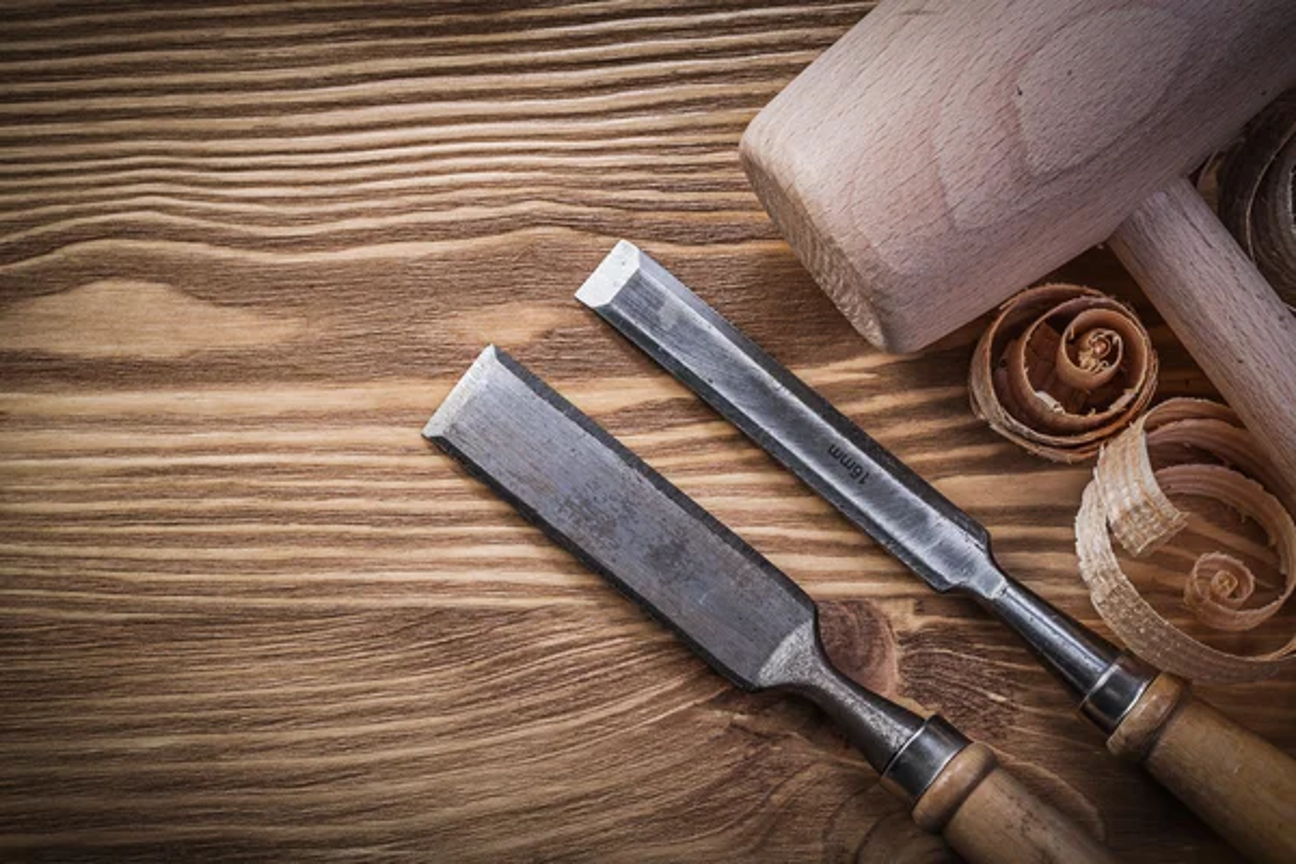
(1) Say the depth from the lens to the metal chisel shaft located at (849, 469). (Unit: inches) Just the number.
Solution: 14.6
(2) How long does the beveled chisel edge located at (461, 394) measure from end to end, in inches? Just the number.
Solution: 1.0
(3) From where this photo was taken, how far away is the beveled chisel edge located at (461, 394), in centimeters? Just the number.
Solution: 37.3
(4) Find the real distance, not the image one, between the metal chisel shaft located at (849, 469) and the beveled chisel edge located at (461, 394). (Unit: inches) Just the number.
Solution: 3.4
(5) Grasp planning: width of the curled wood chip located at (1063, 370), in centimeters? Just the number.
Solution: 4.0
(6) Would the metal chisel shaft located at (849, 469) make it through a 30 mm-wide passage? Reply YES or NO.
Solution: YES
